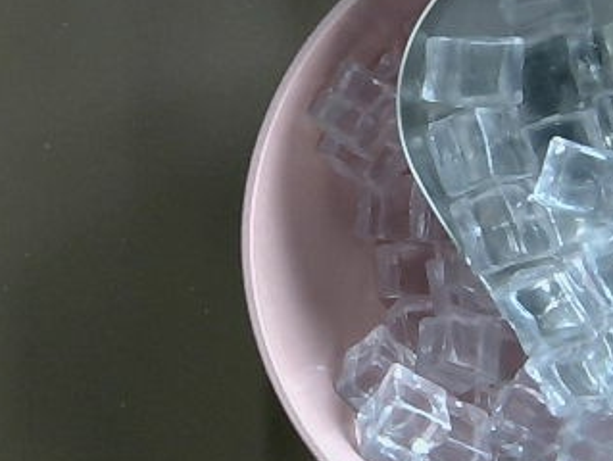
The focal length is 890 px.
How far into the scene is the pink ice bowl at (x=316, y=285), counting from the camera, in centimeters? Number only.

31

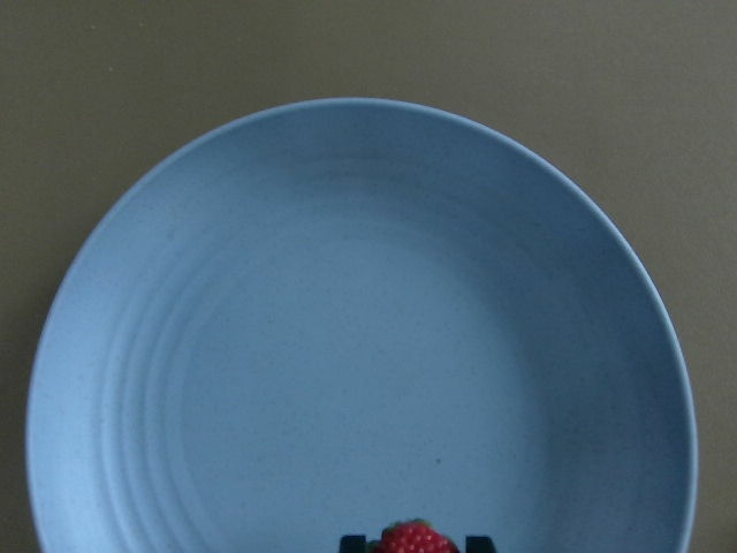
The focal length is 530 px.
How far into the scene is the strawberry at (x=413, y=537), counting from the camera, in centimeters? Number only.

13

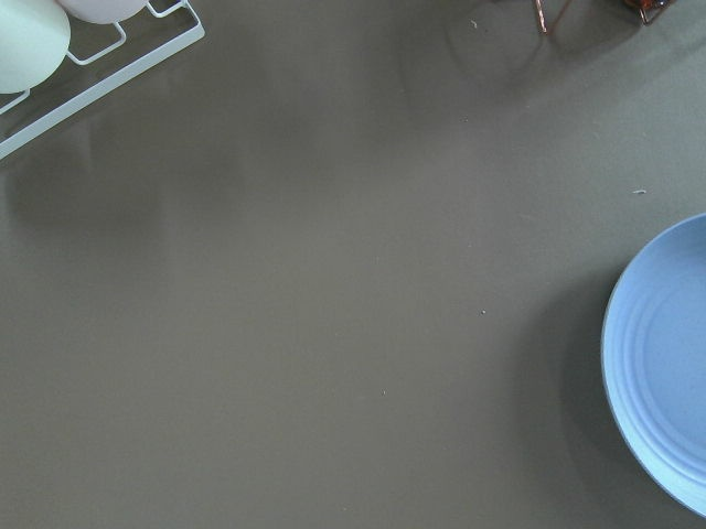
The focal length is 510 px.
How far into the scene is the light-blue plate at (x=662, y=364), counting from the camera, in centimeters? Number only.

38

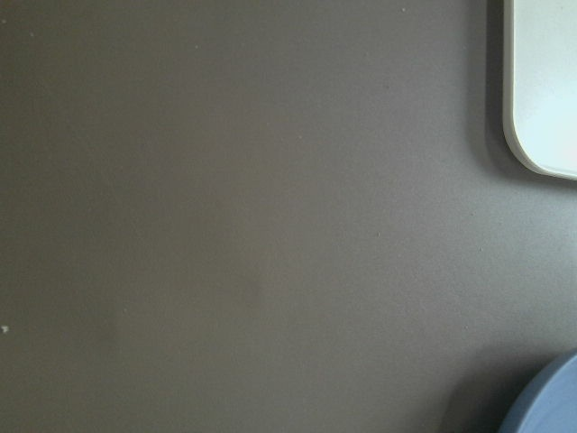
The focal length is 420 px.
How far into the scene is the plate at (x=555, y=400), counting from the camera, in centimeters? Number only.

27

